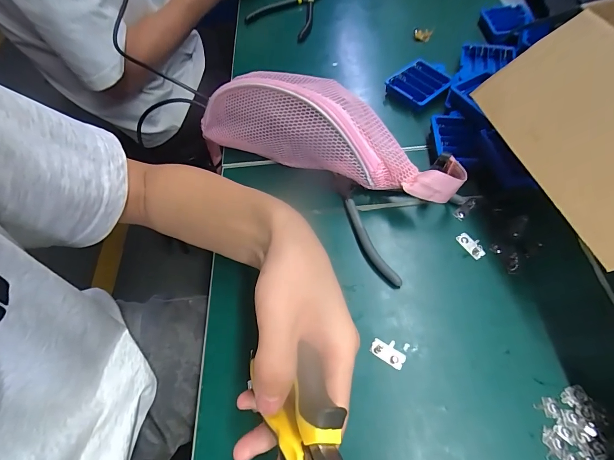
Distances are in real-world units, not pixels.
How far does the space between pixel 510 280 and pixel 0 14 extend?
748 mm

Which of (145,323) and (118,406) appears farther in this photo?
(145,323)

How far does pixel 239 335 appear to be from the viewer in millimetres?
299

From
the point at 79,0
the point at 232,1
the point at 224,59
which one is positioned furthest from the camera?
the point at 224,59

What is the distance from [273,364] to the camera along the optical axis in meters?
0.165

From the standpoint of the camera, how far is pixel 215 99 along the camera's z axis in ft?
1.260

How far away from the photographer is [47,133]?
0.801 ft

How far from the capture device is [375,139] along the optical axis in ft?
1.045

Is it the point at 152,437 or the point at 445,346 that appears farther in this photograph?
the point at 152,437

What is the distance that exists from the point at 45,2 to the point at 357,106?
0.428m

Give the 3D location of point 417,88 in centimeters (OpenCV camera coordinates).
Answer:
(14.5, -18.5, 41.7)

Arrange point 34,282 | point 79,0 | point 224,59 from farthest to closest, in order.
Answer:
point 224,59
point 79,0
point 34,282

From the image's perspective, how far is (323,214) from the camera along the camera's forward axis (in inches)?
13.78

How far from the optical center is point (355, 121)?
318 millimetres

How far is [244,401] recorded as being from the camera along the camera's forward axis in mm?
203

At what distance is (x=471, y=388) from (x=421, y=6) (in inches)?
22.41

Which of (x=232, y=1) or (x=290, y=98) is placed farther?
(x=232, y=1)

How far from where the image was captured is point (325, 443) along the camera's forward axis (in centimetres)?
14.8

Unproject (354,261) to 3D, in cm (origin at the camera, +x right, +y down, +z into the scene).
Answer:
(4.8, 3.1, 32.0)

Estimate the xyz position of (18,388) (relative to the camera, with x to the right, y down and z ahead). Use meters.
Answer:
(-0.239, 0.131, 0.264)

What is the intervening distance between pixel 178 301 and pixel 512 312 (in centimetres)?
39.2

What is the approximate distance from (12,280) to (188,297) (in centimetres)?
21.9
